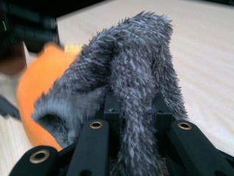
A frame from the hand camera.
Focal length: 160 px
Estimate how far from the lens point (x=87, y=81) is. Report lengths in cm. Answer in JSON.

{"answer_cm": 9.1}

depth check: point (x=207, y=20) vs point (x=211, y=106), which is farther
Answer in JSON.

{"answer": "point (x=207, y=20)"}

Check: point (x=152, y=128) nearer than 5 centimeters to camera? Answer in JSON.

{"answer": false}

Estimate how far point (x=207, y=20) lies from the orange plush located at (x=37, y=80) in the physical scene. Report lengths in cm. Answer in JSON.

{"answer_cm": 42.8}

Determine whether point (x=37, y=82) or point (x=233, y=27) is closer to the camera. Answer in JSON.

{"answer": "point (x=37, y=82)"}

Checking: how far is point (x=233, y=27) from point (x=87, y=81) in cm? Answer in JSON.

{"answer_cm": 40.3}

